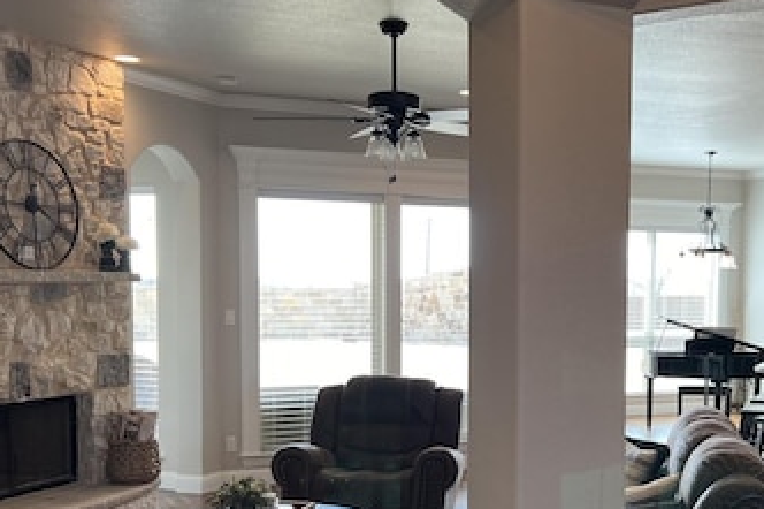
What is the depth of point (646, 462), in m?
4.910
